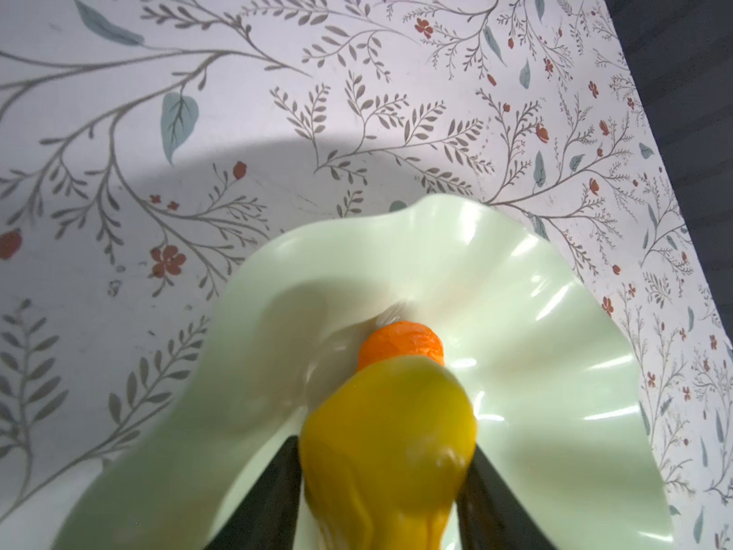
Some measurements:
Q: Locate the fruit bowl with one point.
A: (531, 285)
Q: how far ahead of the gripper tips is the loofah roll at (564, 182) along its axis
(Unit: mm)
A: No loofah roll in view, so I can't say.
